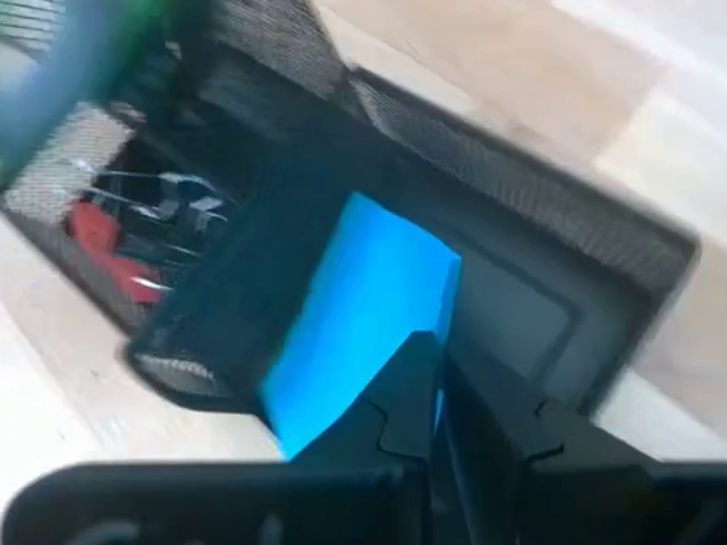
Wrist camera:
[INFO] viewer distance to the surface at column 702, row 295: 15 cm.
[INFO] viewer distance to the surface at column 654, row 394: 14 cm.
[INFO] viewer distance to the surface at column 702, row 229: 15 cm.
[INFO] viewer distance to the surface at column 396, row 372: 8 cm.
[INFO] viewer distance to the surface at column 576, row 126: 17 cm.
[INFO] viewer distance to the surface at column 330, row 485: 3 cm.
